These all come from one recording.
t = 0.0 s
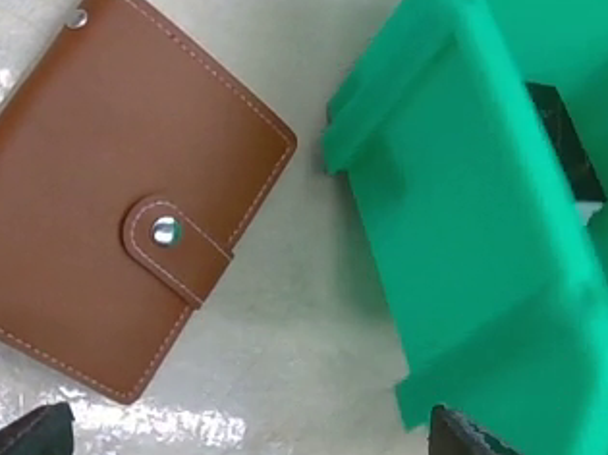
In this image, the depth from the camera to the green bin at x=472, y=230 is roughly 20.7 centimetres.
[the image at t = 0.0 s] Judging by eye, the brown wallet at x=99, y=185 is 21.8 centimetres from the camera.
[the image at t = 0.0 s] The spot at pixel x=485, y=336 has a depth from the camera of 20.1 centimetres.
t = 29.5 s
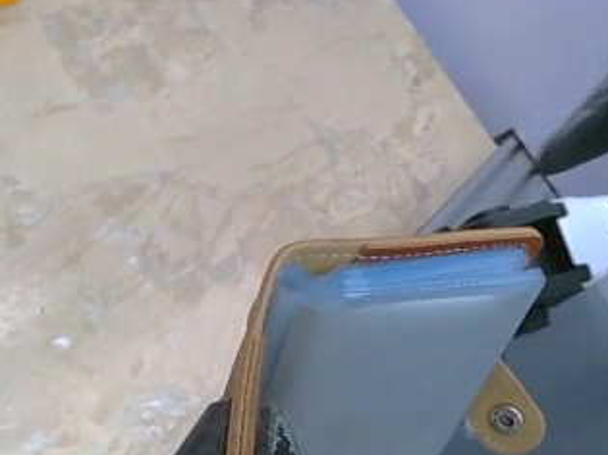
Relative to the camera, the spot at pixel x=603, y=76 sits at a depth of 74.3 centimetres.
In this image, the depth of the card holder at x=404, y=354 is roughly 15.6 centimetres.
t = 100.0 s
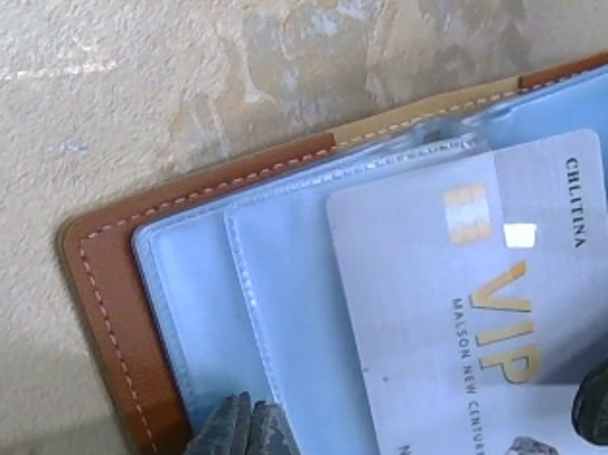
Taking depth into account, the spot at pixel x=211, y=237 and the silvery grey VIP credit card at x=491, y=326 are 5.8 centimetres apart.
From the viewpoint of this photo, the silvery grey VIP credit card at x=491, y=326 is 15.0 centimetres away.
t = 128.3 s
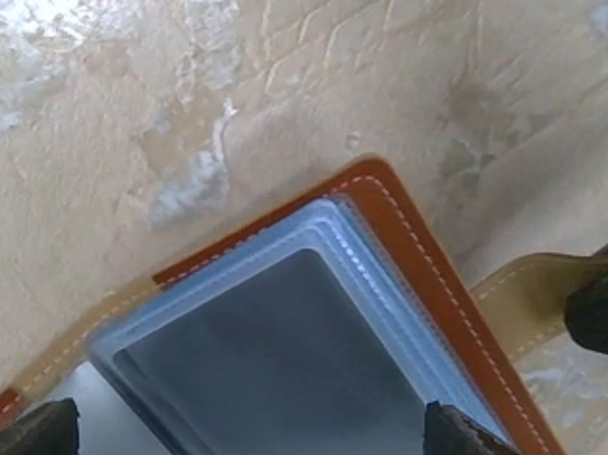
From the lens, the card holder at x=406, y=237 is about 15.2 centimetres away.
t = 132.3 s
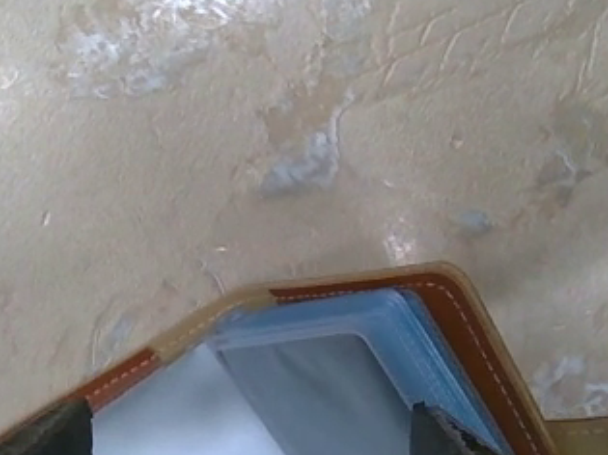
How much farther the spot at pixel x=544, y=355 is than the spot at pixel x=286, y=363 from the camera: 3.5 centimetres.
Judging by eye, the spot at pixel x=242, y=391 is 19.9 centimetres from the camera.
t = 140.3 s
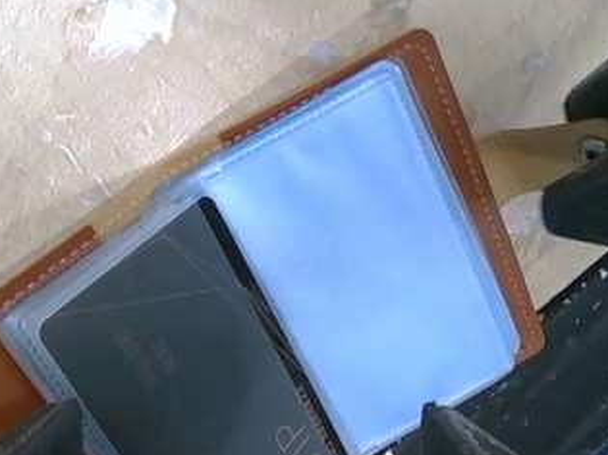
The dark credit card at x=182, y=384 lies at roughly 16.2 centimetres from the camera.
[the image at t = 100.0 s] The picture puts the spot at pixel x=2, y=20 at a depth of 12.3 centimetres.
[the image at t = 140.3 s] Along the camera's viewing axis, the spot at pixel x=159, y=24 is 18.1 centimetres out.
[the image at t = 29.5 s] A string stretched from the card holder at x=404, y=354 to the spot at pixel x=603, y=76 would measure 66.8 centimetres.
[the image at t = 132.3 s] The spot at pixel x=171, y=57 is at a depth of 18.3 centimetres.
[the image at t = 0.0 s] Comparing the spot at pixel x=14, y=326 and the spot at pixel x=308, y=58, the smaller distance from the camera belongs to the spot at pixel x=14, y=326.
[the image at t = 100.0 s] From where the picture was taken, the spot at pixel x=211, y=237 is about 13.9 centimetres away.
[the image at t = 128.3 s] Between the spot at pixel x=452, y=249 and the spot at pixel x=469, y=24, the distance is 5.5 centimetres.
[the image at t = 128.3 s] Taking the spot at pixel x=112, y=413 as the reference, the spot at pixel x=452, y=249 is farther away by 2.8 centimetres.
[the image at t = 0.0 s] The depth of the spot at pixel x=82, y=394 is 23.9 centimetres.
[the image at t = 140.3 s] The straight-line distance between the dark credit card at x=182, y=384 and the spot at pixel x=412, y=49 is 9.9 centimetres.
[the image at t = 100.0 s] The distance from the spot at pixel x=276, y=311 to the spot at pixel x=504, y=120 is 6.1 centimetres.
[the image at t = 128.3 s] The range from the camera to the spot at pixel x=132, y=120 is 16.8 centimetres.
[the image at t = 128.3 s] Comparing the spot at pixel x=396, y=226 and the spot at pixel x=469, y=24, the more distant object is the spot at pixel x=469, y=24.
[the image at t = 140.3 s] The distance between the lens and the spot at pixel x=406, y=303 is 19.8 centimetres.
